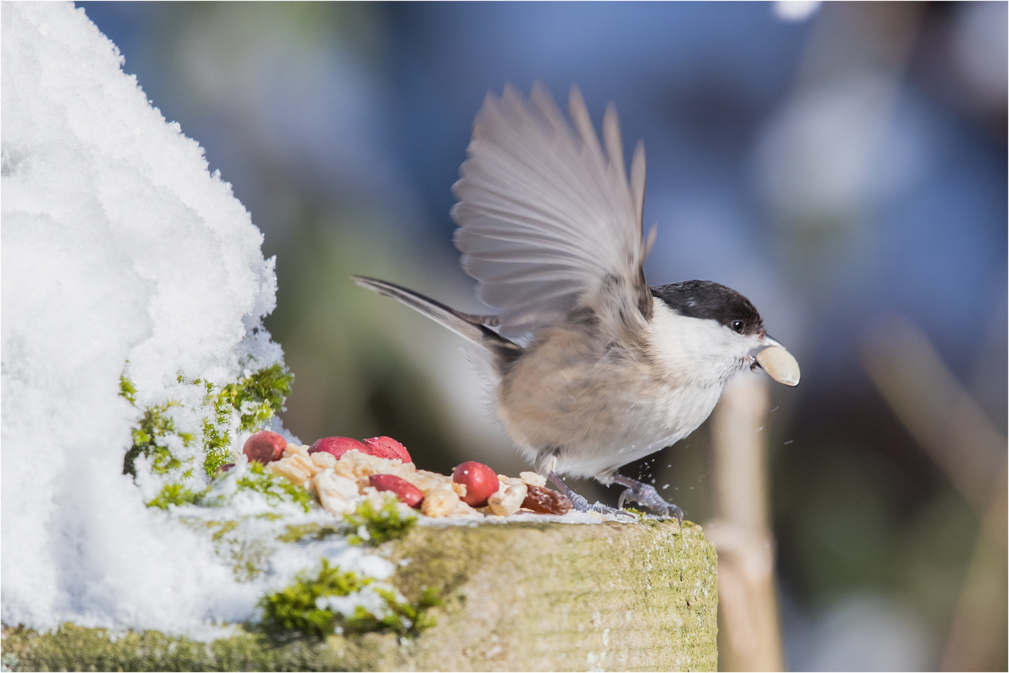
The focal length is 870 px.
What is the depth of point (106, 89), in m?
0.242
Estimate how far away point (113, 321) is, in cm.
20.6
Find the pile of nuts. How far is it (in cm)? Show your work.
Pixel: (400, 477)
Endpoints: (243, 449), (570, 506)
Size in the image = √((570 - 243)² + (506 - 449)²) = 332 px
True size ≈ 9.0 cm
Depth = focal length · true size / size in the image = 870 · 9.0 / 332 = 23.6 cm
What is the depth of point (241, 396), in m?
0.274
